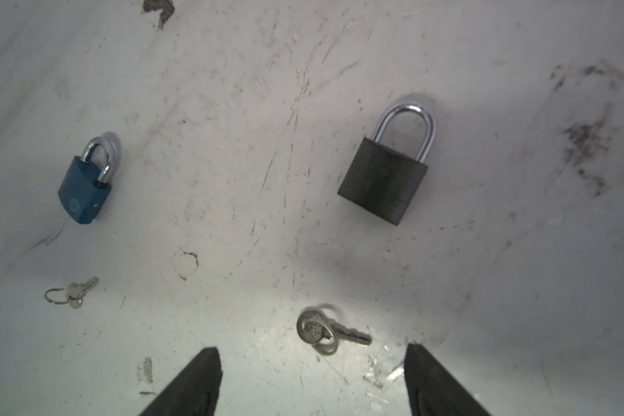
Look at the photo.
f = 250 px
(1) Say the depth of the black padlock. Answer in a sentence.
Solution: Its depth is about 4.5 inches.
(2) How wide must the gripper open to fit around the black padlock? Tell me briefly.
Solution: Probably around 1.2 inches.
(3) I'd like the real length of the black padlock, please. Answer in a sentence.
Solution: It's about 2.1 inches long.
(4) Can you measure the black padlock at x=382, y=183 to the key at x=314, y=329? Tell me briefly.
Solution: Around 3.2 inches.
